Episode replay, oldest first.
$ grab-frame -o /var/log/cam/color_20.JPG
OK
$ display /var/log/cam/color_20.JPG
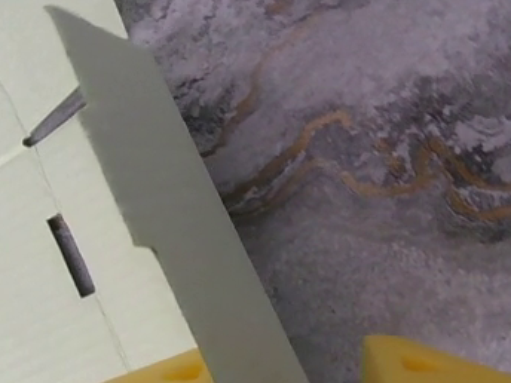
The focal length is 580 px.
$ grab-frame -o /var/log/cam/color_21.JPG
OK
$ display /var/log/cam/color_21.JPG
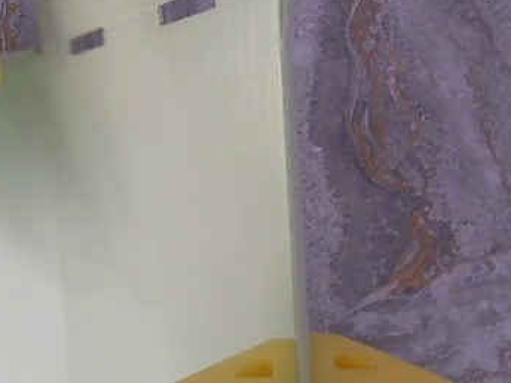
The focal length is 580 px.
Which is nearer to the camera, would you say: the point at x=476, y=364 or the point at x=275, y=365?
That's the point at x=275, y=365.
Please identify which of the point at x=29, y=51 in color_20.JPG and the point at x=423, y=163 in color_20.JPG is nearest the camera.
It looks like the point at x=423, y=163 in color_20.JPG is nearer.
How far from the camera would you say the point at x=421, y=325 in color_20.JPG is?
Somewhere near 11.9 cm.
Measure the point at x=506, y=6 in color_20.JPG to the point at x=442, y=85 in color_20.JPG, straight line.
I'd say 1.9 cm.
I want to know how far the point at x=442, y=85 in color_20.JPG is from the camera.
Somewhere near 11.3 cm.
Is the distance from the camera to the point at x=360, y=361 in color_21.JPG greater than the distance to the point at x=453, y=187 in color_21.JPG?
no
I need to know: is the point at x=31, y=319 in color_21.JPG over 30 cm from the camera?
no
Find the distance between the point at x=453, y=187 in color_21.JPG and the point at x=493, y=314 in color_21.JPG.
I get 5.0 cm.
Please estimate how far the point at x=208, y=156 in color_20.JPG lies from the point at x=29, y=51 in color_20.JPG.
Estimated: 5.2 cm.
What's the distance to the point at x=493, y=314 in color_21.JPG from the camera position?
It's roughly 21.9 cm from the lens.
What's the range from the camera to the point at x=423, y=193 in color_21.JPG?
22.4 cm, roughly.
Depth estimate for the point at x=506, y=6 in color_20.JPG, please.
It's 10.7 cm away.
